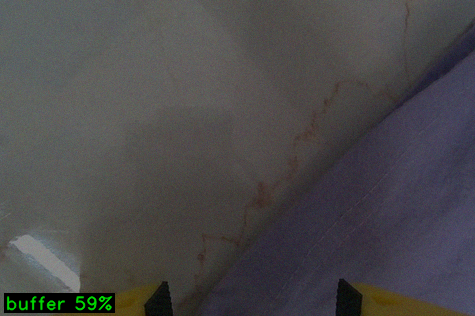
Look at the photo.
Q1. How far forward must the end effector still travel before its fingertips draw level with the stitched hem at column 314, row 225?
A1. It's 0.6 inches.

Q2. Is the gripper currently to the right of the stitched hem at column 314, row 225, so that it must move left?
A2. Nope

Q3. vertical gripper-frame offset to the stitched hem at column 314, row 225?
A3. Looks like 0.5 inches up.

